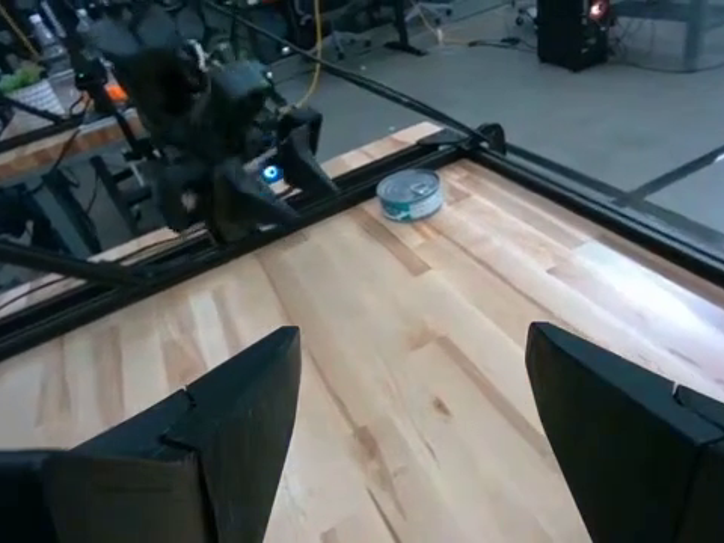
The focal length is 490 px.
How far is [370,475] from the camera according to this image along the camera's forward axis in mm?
374

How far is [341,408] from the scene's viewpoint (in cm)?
43.2

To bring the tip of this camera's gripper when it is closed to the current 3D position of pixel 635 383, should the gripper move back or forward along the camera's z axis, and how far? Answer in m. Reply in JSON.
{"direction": "back", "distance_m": 0.034}

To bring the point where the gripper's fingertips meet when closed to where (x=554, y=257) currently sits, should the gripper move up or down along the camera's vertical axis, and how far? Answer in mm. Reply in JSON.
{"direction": "up", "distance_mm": 33}

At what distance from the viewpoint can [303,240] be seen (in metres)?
0.672

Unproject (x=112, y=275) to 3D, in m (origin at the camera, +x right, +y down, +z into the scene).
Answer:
(-0.313, 0.005, 0.629)

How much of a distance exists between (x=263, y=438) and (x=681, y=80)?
11.402ft

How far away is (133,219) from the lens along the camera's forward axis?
8.461 ft

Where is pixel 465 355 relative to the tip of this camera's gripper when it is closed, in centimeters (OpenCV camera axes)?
(8.0, 5.8, 33.7)

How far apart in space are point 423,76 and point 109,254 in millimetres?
3658

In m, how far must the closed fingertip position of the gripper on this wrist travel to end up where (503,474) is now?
0.285

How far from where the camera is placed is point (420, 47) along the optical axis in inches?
182.44

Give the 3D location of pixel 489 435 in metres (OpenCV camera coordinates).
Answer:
(0.098, 0.126, 0.377)

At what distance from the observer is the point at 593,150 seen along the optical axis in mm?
2392

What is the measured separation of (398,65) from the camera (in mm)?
4366

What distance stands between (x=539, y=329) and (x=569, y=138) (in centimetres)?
276.3

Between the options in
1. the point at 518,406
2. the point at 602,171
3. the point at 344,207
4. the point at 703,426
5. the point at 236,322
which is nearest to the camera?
the point at 703,426

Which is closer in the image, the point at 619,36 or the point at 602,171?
the point at 602,171

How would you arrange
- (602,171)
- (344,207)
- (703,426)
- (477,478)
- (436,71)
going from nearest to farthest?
(703,426)
(477,478)
(344,207)
(602,171)
(436,71)

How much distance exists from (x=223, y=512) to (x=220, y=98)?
404mm

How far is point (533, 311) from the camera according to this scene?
468 millimetres

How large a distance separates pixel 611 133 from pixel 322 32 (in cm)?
332.0

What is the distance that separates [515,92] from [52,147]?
8.946 ft

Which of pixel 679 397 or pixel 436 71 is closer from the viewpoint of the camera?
pixel 679 397

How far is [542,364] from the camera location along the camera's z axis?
0.320ft

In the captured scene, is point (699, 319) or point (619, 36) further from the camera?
point (619, 36)

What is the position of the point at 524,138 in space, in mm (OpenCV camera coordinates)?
(887, -729, 2660)
